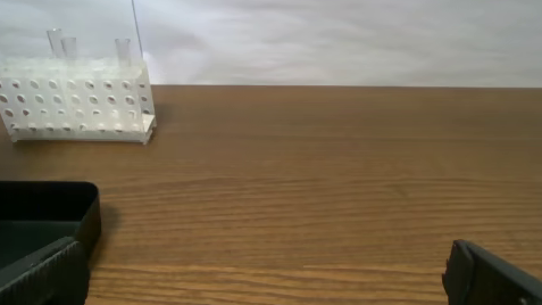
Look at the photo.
Depth comparison of the spot at pixel x=235, y=157 and the spot at pixel x=517, y=68: the farther is the spot at pixel x=517, y=68.
The camera is separated from the spot at pixel x=352, y=102 by 58.6 cm.
A straight line from the spot at pixel x=235, y=157 to the spot at pixel x=352, y=102 would be 23.2 cm long.
The distance between the camera and the spot at pixel x=53, y=112 comes out to 45.8 cm.
Seen from the camera, the spot at pixel x=278, y=1 lies at a depth of 56.5 cm.
